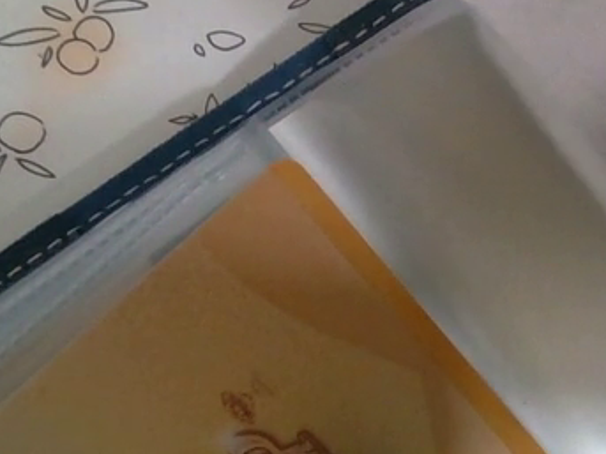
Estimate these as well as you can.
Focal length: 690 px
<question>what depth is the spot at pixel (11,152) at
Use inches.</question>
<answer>3.8 inches</answer>
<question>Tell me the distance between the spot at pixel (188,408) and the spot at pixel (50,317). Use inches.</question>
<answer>0.8 inches</answer>
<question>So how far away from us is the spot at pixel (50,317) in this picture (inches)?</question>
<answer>3.5 inches</answer>
